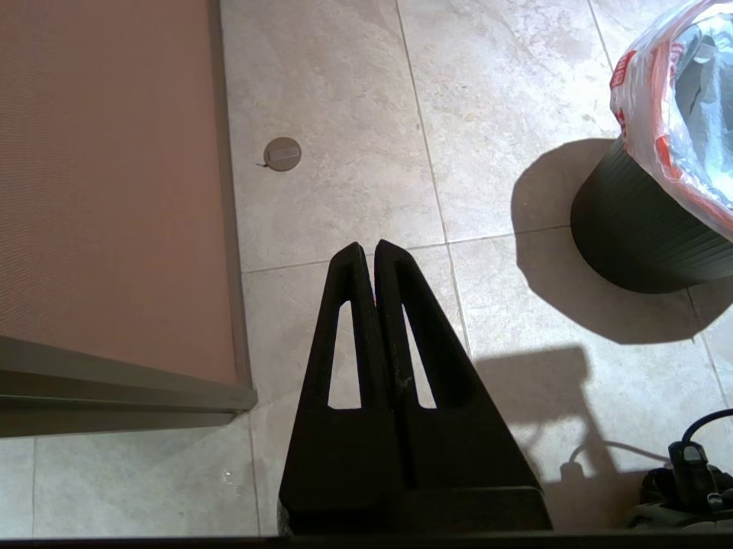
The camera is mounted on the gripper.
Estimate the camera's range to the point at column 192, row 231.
495 millimetres
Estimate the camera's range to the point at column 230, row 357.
582 millimetres
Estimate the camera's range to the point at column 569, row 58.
842 millimetres
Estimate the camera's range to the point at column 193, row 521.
611 millimetres
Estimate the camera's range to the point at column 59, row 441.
631 millimetres
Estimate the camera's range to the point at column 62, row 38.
282 millimetres
